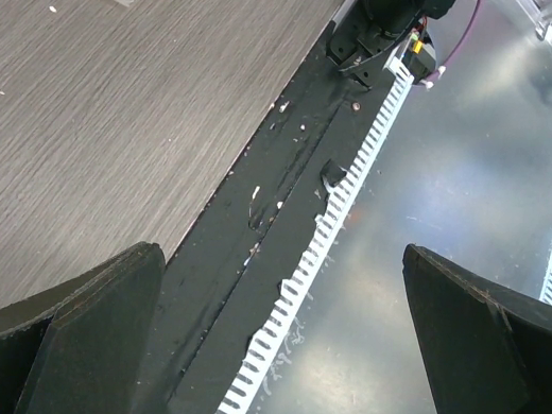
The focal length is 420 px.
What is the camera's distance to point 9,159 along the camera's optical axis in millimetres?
306

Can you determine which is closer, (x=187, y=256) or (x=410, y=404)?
(x=187, y=256)

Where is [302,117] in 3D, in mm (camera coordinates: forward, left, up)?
(428, -27, 92)

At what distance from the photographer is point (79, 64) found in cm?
33.6

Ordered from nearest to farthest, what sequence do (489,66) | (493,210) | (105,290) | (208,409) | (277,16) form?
1. (105,290)
2. (208,409)
3. (277,16)
4. (493,210)
5. (489,66)

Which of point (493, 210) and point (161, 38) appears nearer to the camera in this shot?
point (161, 38)

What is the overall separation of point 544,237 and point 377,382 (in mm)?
360

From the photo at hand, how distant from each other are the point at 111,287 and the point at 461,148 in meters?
0.526

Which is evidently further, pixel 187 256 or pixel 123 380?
pixel 187 256

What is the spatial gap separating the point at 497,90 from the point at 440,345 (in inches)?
23.21

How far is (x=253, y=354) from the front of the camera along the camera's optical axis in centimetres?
37.2

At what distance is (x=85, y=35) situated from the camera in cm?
34.0

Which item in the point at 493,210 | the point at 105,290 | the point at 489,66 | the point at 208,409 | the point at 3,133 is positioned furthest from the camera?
the point at 489,66

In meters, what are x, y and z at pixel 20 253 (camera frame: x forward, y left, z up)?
(0.303, 0.182, -0.033)

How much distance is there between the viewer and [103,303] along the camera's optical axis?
10.0cm

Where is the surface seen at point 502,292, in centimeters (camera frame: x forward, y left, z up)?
(9.4, -5.3, -2.0)

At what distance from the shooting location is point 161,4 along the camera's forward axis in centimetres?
37.3

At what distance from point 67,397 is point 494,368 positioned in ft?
0.286

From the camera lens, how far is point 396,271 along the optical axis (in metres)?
0.459

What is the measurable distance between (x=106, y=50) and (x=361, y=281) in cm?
32.3

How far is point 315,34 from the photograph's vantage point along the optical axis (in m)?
0.449

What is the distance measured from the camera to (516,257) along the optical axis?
559 mm

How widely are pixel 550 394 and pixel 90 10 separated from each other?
1.287 ft
